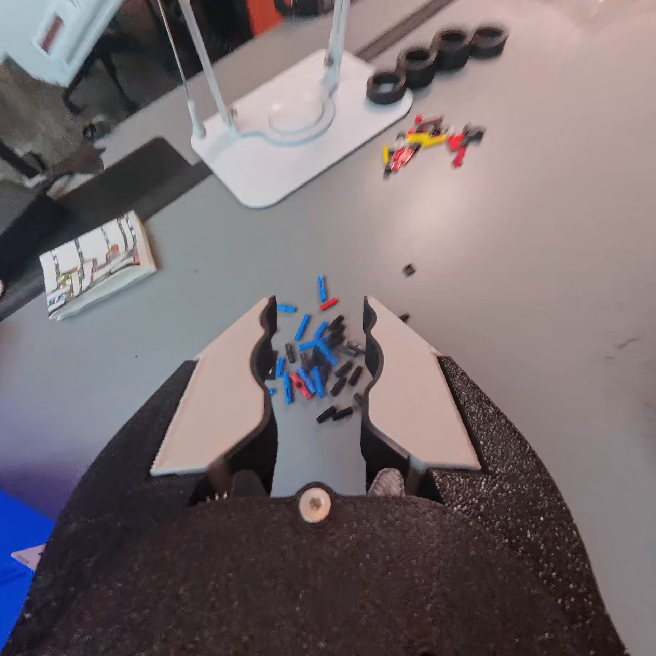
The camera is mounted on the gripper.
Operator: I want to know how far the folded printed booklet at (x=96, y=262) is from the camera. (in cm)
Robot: 27
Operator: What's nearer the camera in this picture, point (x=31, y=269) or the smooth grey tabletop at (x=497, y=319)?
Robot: smooth grey tabletop at (x=497, y=319)
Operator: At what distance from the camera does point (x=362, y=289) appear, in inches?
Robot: 9
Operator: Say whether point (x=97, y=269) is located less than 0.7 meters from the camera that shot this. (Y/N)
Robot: Y
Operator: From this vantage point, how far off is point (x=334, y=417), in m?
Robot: 0.20
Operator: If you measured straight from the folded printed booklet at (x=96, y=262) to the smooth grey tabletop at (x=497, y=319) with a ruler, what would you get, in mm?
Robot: 367
